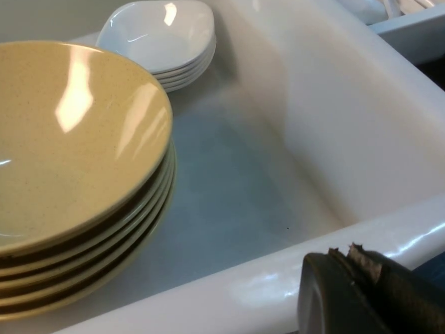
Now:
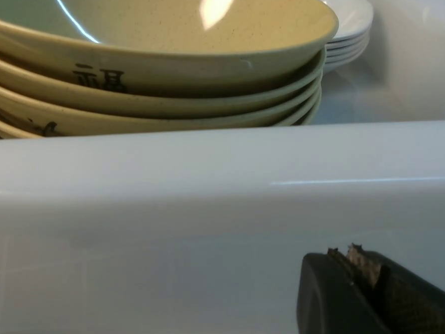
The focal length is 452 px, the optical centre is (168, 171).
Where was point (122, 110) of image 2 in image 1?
[17, 277]
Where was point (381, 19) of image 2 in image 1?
[221, 18]
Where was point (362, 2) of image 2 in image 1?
[201, 6]
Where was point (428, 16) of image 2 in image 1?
[255, 28]
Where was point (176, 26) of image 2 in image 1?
[41, 104]
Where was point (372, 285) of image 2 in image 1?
on the gripper
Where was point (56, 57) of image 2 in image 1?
out of view
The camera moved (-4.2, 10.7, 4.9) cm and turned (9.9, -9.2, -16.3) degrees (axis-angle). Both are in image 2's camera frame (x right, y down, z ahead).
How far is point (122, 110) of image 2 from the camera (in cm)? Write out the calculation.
Match in image 1: (17, 277)
Lens distortion: small
Without the rotation = (17, 277) rotated by (-9.9, 9.2, 16.3) degrees = (54, 318)
Shift in y = 318 − 110 = 208 px
Pixels from centre = 318 − 171 = 147 px
Depth = (focal length × move down − pixels from centre × move ahead) / shift = (452 × 10.7 − 147 × 4.9) / 208 = (4836.4 − 720.3) / 208 = 4116.1 / 208 = 19.8 cm
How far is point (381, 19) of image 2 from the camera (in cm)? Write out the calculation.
Match in image 1: (221, 18)
Lens distortion: small
Without the rotation = (221, 18) rotated by (-9.9, 9.2, 16.3) degrees = (323, 127)
Shift in y = 127 − 19 = 108 px
Pixels from centre = 127 − 171 = -44 px
Depth = (focal length × move down − pixels from centre × move ahead) / shift = (452 × 10.7 − (-44) × 4.9) / 108 = (4836.4 − (-215.6)) / 108 = 5052 / 108 = 46.8 cm
